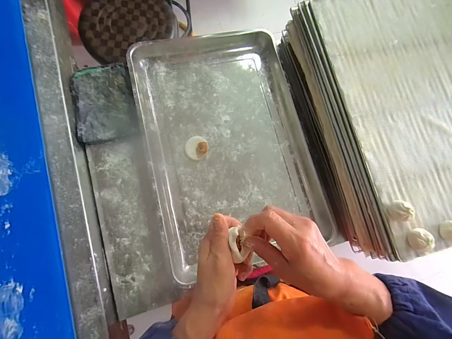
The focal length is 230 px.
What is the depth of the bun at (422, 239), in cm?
43.1
